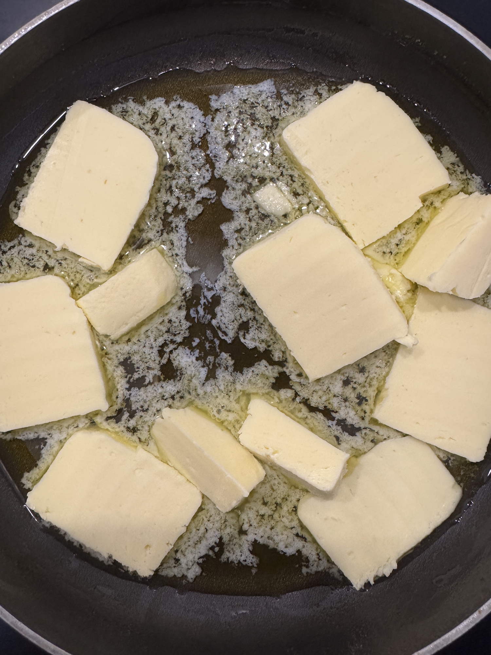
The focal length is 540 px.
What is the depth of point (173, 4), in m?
0.220
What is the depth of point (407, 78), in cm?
22.8
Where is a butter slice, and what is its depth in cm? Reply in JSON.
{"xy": [116, 499], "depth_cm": 21.8}
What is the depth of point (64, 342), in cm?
21.6
